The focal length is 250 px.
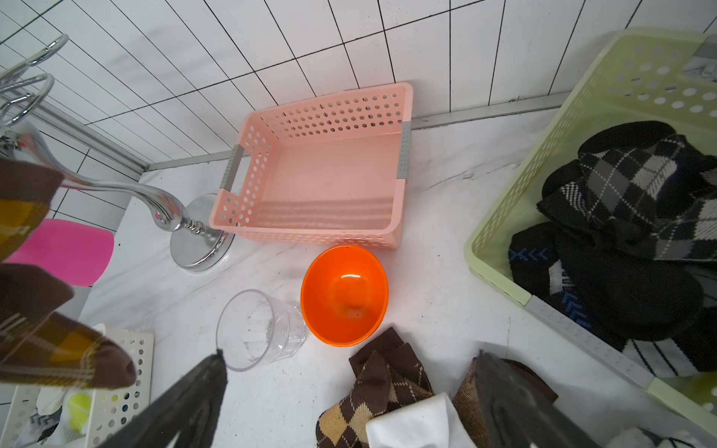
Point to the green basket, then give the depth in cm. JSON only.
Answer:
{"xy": [506, 202], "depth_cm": 27.6}

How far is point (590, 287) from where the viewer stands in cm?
24.7

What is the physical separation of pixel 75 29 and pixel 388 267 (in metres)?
0.576

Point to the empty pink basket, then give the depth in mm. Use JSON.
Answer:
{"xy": [330, 174], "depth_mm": 443}

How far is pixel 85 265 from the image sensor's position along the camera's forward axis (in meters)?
0.337

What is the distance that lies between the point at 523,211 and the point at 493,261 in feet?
0.230

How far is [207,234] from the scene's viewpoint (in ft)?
1.525

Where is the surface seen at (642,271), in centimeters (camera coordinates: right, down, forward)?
(24.3, 3.7, 22.7)

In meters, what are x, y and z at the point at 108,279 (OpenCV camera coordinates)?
(-0.564, 0.117, 0.546)

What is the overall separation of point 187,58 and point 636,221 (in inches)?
23.66

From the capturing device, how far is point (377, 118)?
1.342ft

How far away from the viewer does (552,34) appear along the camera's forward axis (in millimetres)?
313

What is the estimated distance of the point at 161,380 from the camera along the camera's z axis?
0.404 meters

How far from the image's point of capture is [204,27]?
346 mm

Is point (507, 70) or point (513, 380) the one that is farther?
point (507, 70)

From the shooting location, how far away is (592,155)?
289 millimetres

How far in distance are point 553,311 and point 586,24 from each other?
31.1 cm

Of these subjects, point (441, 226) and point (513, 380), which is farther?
point (441, 226)

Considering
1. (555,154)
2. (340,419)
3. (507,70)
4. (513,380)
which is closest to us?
(513,380)
